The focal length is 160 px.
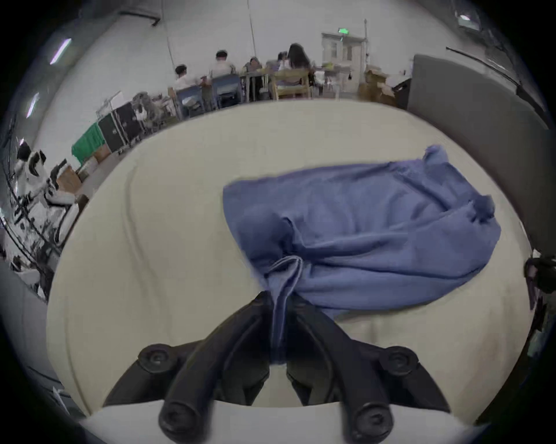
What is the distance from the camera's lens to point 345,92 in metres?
4.350

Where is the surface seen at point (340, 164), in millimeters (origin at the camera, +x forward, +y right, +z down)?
(320, 131, -124)

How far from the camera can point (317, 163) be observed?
0.334 meters

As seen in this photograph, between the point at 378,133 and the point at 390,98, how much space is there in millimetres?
5078

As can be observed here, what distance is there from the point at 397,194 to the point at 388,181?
0.051 m

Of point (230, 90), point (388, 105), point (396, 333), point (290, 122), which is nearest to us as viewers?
point (396, 333)

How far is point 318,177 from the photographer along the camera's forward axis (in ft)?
0.954

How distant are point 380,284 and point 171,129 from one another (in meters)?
1.226

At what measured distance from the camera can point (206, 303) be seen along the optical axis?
0.582ft

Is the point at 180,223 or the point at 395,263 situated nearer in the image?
the point at 395,263

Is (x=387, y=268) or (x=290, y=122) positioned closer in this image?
(x=387, y=268)

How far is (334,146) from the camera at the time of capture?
385mm

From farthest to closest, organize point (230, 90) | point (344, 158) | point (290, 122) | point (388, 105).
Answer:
point (388, 105), point (230, 90), point (290, 122), point (344, 158)

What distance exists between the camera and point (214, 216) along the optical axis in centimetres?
26.5

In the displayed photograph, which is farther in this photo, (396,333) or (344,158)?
(344,158)

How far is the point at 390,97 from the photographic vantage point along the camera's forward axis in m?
3.041

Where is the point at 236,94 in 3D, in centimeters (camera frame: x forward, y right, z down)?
(216.7, -70.1, -217.1)

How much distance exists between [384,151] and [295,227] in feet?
1.289

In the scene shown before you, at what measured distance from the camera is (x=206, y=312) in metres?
0.170

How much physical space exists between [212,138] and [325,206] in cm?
50.9

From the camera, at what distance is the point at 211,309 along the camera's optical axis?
173 mm

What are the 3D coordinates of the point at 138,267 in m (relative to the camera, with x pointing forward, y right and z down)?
(0.213, -0.244, 0.078)

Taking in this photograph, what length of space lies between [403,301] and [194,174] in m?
0.449
